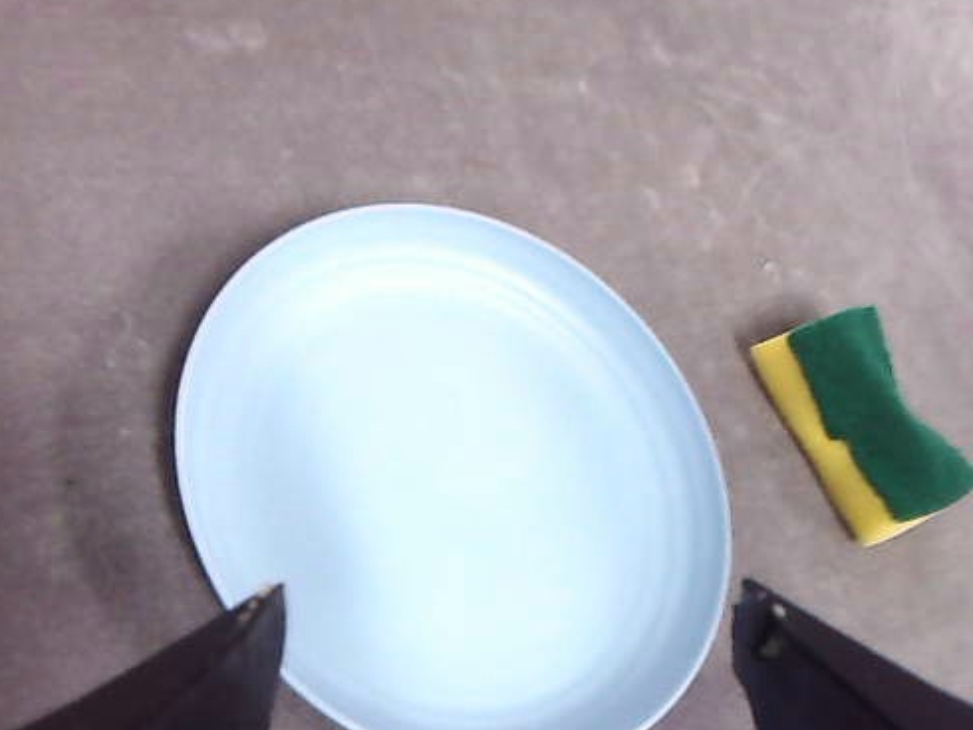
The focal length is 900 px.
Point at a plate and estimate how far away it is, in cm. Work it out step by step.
Position in the image: (451, 488)
Endpoints: (262, 250), (647, 728)
Apparent size = √((647 − 262)² + (728 − 250)²) = 614 px
Physical size ≈ 19.9 cm
Distance = focal length × physical size ÷ apparent size = 900 × 19.9 ÷ 614 = 29.2 cm
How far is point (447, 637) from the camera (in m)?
0.295
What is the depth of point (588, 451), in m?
0.355
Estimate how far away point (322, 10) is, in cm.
39.6
